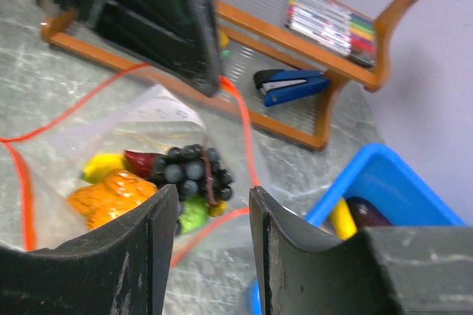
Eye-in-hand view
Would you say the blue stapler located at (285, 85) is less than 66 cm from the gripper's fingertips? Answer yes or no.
yes

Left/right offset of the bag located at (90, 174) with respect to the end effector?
5 in left or so.

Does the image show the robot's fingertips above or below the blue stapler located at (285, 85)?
In the image, the robot's fingertips are below the blue stapler located at (285, 85).

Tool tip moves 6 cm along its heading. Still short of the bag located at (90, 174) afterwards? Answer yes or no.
yes

